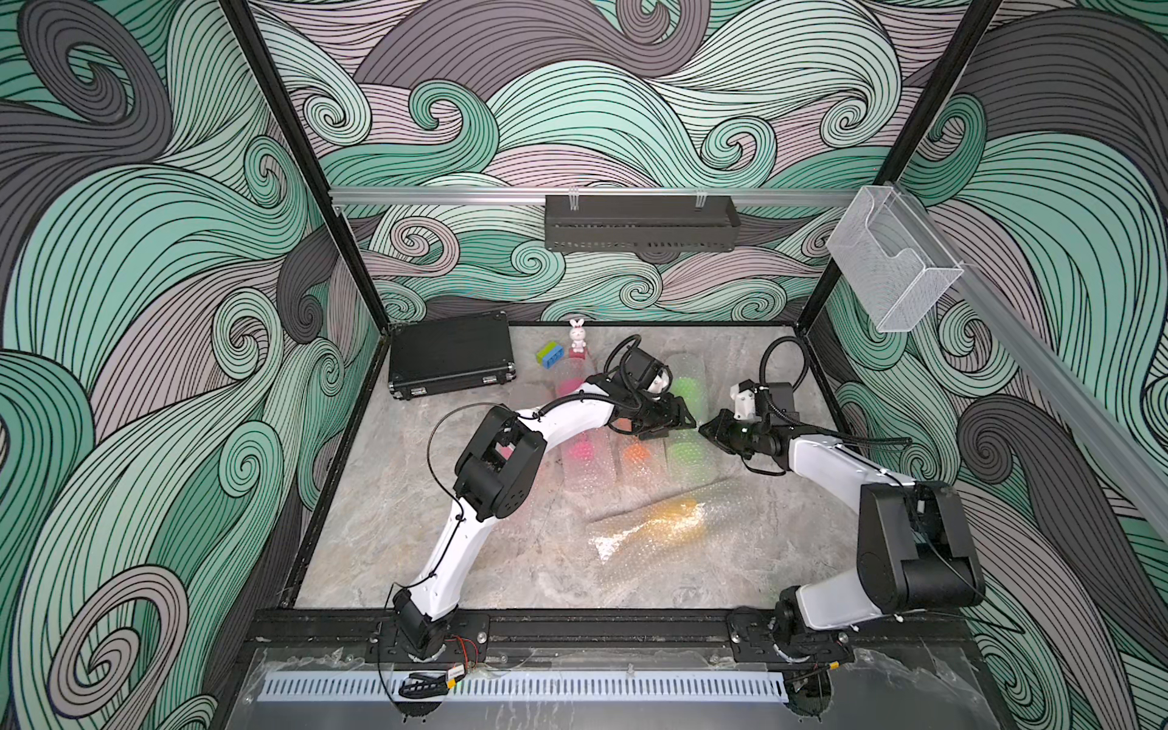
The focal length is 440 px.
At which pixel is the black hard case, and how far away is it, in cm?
(477, 347), 121.9 cm
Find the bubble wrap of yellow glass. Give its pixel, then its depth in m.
(718, 527), 0.802 m
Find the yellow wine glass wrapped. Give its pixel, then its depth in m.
(679, 519), 0.795 m
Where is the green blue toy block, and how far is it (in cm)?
(549, 356), 114.8 cm
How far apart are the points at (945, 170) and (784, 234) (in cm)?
31.6
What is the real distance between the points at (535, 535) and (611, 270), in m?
0.661
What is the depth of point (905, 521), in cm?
45.3
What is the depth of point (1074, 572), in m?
0.608
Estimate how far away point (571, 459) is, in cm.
90.2
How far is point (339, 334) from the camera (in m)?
1.055
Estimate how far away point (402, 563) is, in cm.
83.0
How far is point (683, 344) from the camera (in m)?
1.188
